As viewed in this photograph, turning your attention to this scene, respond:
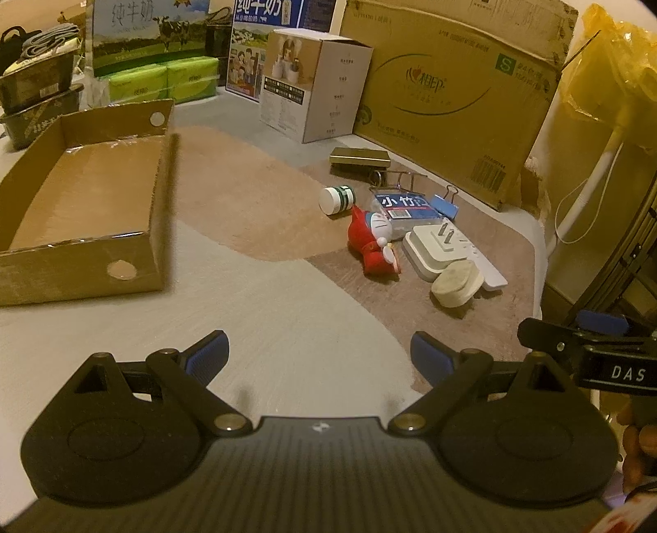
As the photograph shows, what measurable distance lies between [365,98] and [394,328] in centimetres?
44.6

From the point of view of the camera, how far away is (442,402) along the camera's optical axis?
0.066m

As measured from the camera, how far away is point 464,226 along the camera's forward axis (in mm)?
408

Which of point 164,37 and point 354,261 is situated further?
point 164,37

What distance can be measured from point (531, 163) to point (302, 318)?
90.0 cm

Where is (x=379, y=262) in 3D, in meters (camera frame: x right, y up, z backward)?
(0.055, -0.002, -0.286)

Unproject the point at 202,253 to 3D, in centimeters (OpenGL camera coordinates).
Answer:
(-11.4, 0.7, -28.0)

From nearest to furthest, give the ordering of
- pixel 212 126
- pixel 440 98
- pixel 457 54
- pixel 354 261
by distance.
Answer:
pixel 354 261 → pixel 457 54 → pixel 440 98 → pixel 212 126

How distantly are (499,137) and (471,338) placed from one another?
1.101ft

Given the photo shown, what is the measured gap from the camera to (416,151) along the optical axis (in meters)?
0.512

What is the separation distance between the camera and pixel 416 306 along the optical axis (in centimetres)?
28.7

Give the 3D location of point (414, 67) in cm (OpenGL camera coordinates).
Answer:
(16.0, 32.8, -42.8)

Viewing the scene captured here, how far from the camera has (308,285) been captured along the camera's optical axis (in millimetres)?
280

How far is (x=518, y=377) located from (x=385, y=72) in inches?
21.44

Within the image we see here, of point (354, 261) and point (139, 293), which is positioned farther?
point (354, 261)

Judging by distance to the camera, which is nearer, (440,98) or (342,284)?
(342,284)

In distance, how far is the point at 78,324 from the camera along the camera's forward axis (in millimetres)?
195

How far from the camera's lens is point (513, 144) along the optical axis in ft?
1.291

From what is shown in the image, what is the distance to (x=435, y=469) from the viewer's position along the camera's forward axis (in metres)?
0.045

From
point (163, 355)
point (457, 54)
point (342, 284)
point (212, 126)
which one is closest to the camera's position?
point (163, 355)

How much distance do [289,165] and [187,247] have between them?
0.214m

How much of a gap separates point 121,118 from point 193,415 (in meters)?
0.512

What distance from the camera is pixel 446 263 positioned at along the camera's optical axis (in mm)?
305
